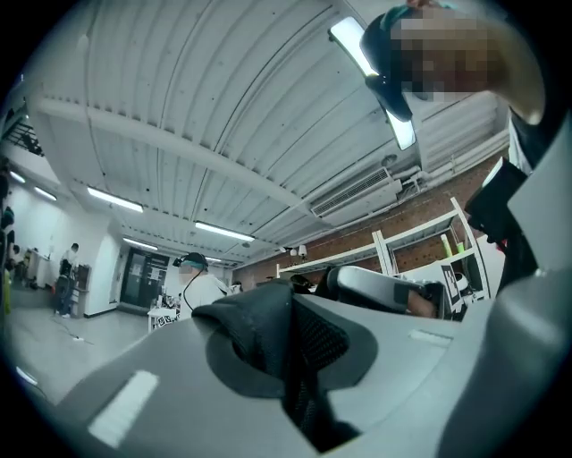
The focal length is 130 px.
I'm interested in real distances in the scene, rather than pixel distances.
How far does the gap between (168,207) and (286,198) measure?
8.277 ft

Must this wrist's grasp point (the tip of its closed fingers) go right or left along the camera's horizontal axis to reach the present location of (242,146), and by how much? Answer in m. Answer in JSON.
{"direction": "left", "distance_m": 0.522}

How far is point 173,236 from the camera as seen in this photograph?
3.68 metres

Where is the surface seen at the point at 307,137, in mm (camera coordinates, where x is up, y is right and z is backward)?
(1053, 246, -1369)

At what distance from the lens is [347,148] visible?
146.9 centimetres

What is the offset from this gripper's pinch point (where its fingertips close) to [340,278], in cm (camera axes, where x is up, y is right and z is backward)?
(0.6, 4.5, -1.0)

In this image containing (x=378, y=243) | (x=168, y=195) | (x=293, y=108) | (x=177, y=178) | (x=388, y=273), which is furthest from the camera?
(x=168, y=195)

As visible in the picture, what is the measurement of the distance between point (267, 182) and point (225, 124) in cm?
93.1

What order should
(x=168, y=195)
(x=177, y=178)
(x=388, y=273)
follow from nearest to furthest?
(x=388, y=273) → (x=177, y=178) → (x=168, y=195)

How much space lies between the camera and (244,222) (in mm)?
3058

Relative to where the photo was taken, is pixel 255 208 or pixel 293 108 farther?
pixel 255 208

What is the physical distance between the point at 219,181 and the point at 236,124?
944 mm

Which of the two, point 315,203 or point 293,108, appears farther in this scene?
point 315,203

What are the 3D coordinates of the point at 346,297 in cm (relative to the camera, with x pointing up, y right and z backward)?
(-6.9, 6.1, -12.1)

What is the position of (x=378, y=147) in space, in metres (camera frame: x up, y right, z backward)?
(1.072, 1.215, -1.405)

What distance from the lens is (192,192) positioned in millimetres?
2063

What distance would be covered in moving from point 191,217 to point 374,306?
347.5cm

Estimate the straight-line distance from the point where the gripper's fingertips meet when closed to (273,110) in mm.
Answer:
1581

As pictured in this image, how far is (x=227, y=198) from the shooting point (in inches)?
89.12

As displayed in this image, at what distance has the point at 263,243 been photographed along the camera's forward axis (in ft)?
13.79

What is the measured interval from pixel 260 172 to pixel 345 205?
1.41 m

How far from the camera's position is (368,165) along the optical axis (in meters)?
1.69

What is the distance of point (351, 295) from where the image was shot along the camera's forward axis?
116mm

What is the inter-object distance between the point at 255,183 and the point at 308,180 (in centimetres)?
81.0

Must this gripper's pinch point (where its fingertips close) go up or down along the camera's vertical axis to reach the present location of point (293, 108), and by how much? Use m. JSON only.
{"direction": "up", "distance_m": 1.244}

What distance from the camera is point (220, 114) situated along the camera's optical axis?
1.05 m

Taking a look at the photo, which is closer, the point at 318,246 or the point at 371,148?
the point at 371,148
